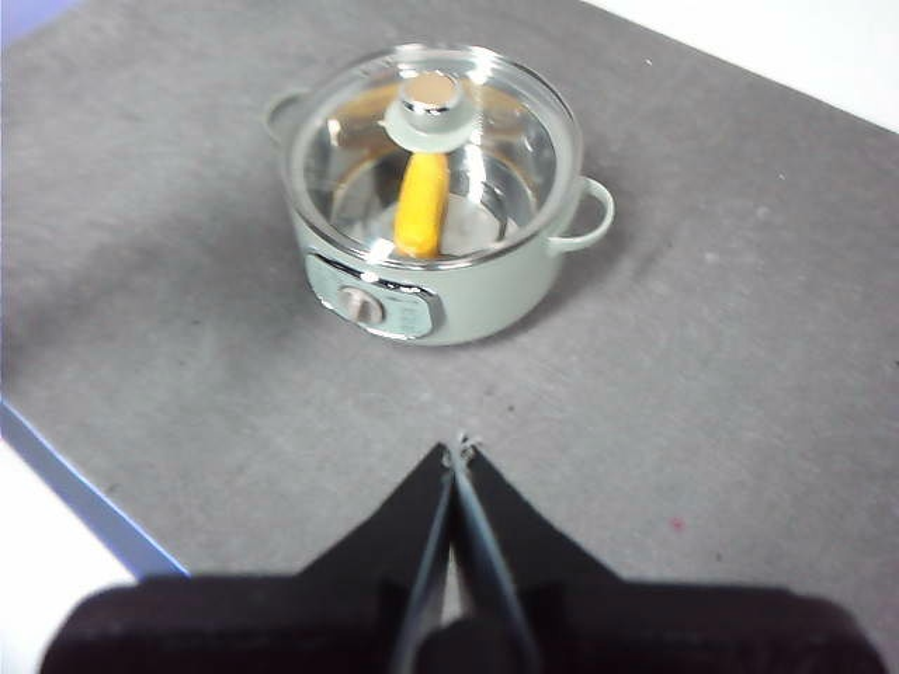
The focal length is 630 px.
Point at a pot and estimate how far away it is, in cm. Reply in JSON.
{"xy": [467, 108], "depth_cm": 45.5}
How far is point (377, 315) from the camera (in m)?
0.491
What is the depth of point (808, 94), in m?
0.723
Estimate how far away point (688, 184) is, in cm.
66.0
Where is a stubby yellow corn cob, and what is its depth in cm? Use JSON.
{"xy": [416, 223], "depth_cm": 53.0}
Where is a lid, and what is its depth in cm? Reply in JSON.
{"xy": [438, 127], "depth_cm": 45.0}
